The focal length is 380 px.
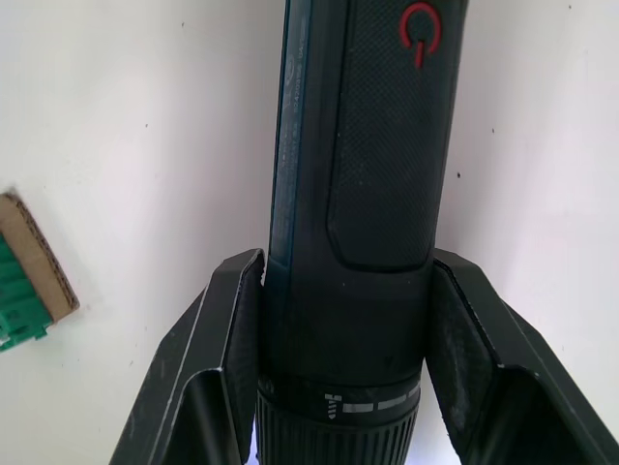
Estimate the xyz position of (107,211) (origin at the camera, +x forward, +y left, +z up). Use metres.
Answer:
(0.128, 0.069, 0.006)

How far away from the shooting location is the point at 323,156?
0.227 feet

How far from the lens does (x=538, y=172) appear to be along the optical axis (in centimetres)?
10.0

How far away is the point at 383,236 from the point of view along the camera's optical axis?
0.233 feet

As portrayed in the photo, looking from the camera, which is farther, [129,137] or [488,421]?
[129,137]

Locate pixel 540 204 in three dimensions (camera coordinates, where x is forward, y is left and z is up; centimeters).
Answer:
(10.2, -6.3, 0.7)

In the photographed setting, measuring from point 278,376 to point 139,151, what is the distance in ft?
0.278

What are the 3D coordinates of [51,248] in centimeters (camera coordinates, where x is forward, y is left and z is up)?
(13.6, 9.4, -0.7)

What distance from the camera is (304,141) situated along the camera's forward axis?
0.071m

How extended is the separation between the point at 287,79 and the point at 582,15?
78mm

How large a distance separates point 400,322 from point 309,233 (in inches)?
1.00

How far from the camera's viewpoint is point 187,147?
117 mm

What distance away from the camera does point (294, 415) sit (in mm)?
79

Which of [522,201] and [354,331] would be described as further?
[522,201]

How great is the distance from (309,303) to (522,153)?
71mm

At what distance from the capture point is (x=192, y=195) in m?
0.119

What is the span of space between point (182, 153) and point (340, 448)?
9.2 centimetres

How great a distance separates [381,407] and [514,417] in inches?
1.07

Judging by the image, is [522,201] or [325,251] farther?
[522,201]

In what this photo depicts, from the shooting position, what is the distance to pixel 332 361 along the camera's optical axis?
75 mm

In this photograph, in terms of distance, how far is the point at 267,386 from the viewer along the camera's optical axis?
0.269 ft
